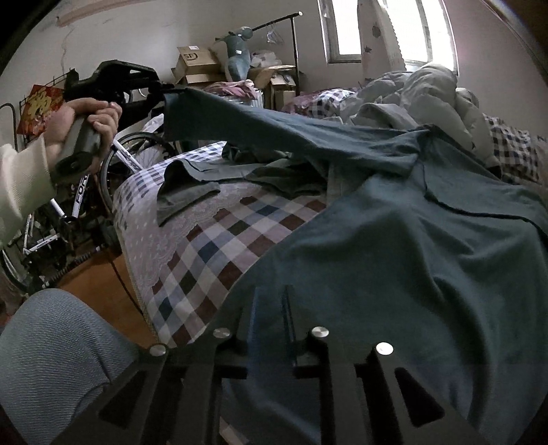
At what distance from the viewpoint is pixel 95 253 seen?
1.236 metres

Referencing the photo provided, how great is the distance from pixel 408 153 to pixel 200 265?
0.379 metres

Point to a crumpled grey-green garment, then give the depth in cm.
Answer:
(192, 185), 36.6 cm

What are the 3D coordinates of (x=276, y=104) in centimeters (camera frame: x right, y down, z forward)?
(4.3, -96.1, 131.3)

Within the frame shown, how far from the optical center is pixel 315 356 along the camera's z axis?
7.0 centimetres

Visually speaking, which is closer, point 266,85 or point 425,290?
point 425,290

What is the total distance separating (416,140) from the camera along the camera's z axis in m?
0.307

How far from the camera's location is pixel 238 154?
457mm

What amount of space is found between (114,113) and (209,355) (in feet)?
0.924

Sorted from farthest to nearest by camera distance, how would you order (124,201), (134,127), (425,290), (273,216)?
(134,127) → (124,201) → (273,216) → (425,290)

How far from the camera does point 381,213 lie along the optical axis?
0.188 meters

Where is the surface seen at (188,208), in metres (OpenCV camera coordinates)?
(-0.131, -0.047, 0.321)

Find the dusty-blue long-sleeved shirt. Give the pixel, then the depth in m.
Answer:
(394, 246), 0.166 m

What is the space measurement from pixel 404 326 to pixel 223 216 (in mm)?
257

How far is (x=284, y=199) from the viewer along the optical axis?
1.004 ft

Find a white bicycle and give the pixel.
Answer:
(69, 205)

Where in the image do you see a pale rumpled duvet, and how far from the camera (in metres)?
[425,99], 0.349 metres

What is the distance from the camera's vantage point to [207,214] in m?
0.302

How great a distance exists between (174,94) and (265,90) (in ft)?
4.147

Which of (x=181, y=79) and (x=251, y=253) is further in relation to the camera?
(x=181, y=79)

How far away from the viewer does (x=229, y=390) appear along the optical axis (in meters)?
0.147
